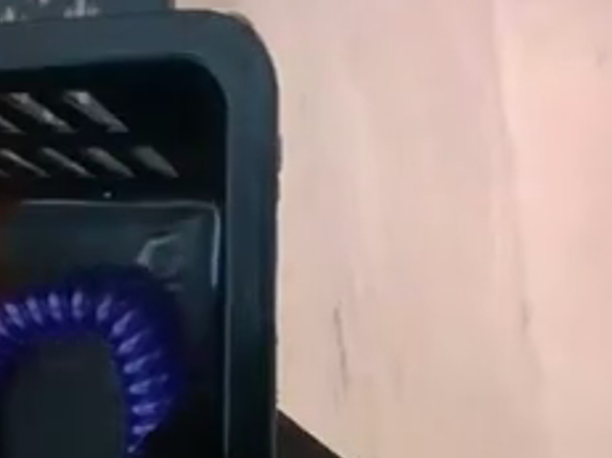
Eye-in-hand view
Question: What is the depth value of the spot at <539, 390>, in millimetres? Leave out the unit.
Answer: 315

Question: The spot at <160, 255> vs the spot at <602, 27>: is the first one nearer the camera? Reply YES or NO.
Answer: YES.

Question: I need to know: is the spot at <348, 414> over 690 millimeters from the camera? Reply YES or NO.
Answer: NO.

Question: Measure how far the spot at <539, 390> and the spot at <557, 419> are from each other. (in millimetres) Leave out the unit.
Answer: 11

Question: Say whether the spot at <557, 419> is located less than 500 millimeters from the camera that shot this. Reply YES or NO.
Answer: YES.

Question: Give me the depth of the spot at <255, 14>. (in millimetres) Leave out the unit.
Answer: 346

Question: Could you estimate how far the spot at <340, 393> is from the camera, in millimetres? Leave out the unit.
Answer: 318

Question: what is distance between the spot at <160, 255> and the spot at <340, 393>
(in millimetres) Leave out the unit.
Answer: 168

